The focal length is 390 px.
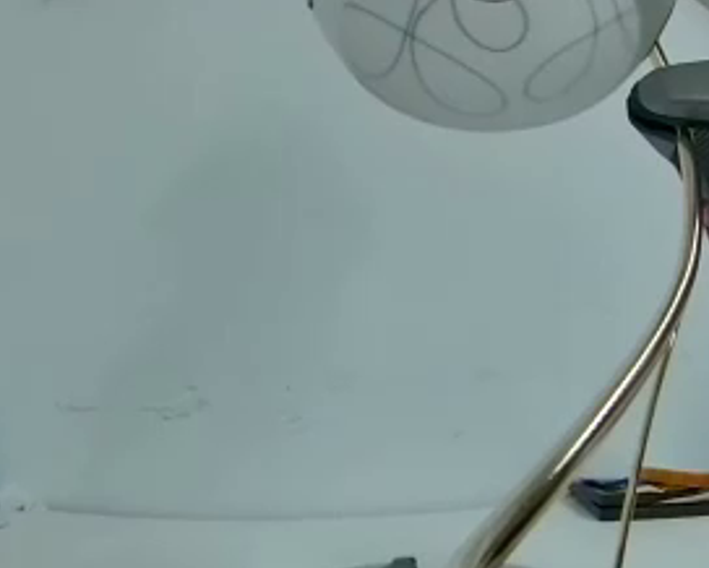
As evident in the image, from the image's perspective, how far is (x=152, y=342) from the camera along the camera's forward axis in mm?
452

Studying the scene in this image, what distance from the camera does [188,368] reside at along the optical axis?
1.475 ft

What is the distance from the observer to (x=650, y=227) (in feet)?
2.08

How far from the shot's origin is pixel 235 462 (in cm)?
42.7

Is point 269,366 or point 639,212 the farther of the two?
point 639,212

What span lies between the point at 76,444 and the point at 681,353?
3.139ft

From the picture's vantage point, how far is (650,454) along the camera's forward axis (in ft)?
1.67

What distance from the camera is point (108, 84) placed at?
545 millimetres

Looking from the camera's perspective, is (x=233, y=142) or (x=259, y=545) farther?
(x=233, y=142)

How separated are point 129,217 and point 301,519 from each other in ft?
1.41

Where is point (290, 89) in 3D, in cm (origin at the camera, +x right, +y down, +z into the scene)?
(-9.9, -28.8, 58.2)

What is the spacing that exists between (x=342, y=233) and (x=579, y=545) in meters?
0.46

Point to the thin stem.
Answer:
[637, 376]

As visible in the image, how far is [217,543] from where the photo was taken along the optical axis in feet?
1.07

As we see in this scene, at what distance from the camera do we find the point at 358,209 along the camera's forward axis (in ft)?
1.77

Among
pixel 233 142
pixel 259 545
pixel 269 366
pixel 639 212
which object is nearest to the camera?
pixel 259 545

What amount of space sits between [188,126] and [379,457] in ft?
1.68

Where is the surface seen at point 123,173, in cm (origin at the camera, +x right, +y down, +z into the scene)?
(-30.5, -15.3, 50.8)
